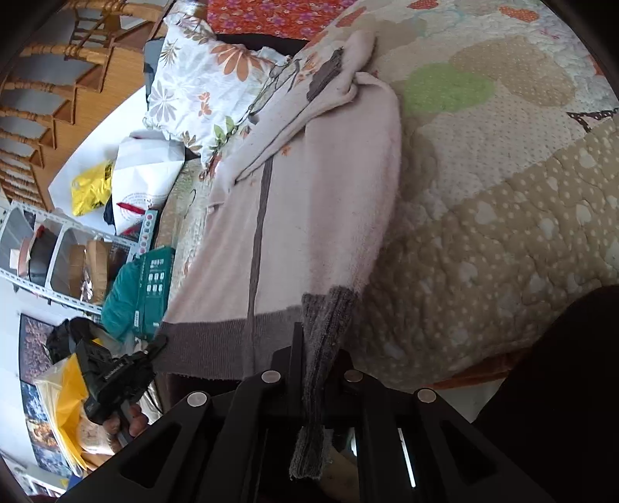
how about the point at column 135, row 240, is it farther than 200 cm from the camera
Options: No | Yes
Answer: No
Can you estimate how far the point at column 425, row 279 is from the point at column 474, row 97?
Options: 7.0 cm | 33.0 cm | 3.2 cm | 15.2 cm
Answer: 15.2 cm
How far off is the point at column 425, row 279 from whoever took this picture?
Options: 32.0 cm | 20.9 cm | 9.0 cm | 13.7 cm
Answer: 13.7 cm
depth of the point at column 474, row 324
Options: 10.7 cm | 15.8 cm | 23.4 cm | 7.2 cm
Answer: 10.7 cm
